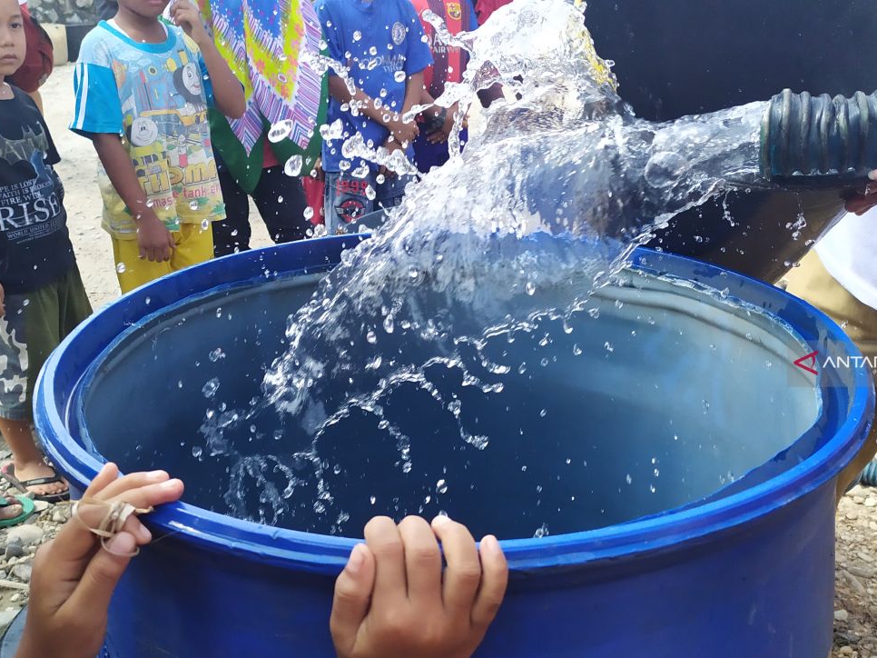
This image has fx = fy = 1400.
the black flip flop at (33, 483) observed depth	91.5in
